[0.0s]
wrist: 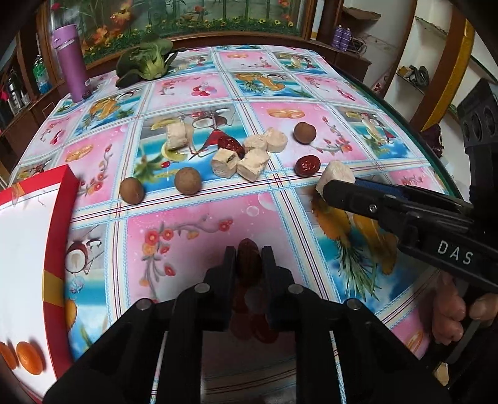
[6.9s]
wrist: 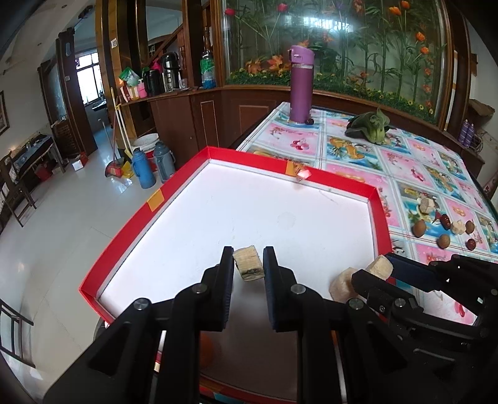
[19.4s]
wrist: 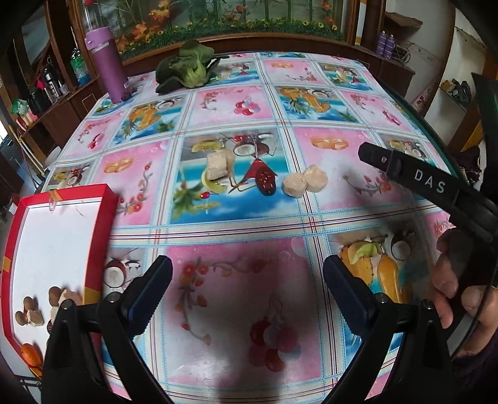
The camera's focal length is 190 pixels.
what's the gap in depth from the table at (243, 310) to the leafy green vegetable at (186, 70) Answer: The leafy green vegetable at (186, 70) is farther by 5.8 inches.
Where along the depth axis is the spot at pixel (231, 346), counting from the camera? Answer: The depth is 4.5 inches.
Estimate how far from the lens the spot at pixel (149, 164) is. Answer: Maybe 8.4 inches.
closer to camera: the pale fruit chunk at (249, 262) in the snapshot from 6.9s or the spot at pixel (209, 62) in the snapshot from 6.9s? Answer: the pale fruit chunk at (249, 262) in the snapshot from 6.9s
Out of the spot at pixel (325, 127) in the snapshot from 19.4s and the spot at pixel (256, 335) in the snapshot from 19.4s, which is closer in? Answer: The nearer one is the spot at pixel (256, 335) in the snapshot from 19.4s.
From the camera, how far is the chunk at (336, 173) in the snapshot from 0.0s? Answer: It's about 4.9 inches away.
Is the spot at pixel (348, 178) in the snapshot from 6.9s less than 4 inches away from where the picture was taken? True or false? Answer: false
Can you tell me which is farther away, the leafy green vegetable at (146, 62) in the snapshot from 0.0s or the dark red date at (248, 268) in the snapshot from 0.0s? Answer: The leafy green vegetable is the more distant one.
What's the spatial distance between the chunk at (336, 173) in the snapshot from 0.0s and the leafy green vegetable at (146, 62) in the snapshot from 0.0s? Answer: Straight line: 14.7 inches.
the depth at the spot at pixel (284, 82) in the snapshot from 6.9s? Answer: The spot at pixel (284, 82) in the snapshot from 6.9s sits about 43.5 inches away.
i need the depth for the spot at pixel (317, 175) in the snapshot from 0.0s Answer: About 6.9 inches from the camera.
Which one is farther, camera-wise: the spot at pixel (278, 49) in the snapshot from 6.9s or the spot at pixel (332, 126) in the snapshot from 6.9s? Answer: The spot at pixel (278, 49) in the snapshot from 6.9s, by depth.
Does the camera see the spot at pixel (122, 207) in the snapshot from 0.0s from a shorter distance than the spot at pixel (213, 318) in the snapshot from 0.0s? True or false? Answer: false
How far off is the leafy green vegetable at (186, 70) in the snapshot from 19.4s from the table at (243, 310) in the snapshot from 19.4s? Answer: Somewhere around 14.9 inches.
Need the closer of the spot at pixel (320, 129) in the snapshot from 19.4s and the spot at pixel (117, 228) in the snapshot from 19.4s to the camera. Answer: The spot at pixel (117, 228) in the snapshot from 19.4s, I think.
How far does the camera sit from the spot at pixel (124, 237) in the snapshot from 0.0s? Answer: It's about 5.0 inches away.
